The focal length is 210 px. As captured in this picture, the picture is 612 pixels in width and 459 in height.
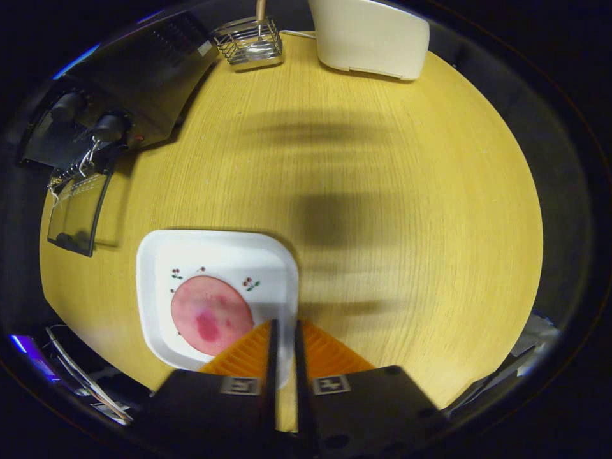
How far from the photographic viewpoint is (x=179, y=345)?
15.3cm

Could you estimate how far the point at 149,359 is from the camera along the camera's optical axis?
166 millimetres

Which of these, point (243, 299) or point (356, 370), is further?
point (243, 299)

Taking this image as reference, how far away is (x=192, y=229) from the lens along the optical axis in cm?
17.1

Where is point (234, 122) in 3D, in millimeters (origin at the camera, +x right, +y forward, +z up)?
(-69, 177, 126)

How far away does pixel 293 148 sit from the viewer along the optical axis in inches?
6.46

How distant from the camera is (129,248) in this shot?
0.602 ft

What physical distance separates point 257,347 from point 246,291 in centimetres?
6.2

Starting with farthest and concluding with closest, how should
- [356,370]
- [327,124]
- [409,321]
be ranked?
1. [327,124]
2. [409,321]
3. [356,370]

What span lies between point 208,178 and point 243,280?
0.362ft

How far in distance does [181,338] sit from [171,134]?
0.875 ft

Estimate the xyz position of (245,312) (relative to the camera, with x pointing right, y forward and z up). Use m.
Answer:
(-0.048, 0.151, -0.076)

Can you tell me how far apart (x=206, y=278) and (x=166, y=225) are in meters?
0.08

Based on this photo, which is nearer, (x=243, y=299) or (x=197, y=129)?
(x=243, y=299)

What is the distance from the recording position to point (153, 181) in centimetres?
18.6

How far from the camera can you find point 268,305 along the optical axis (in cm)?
15.1

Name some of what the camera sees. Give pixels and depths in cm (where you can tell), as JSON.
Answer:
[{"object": "cream appliance", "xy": [371, 36]}, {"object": "toaster oven", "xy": [129, 96]}, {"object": "white plate", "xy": [218, 254], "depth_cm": 16.0}, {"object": "wooden worktop", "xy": [415, 223], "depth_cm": 14.4}, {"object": "wire basket", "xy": [248, 41]}]

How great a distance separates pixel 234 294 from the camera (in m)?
0.15
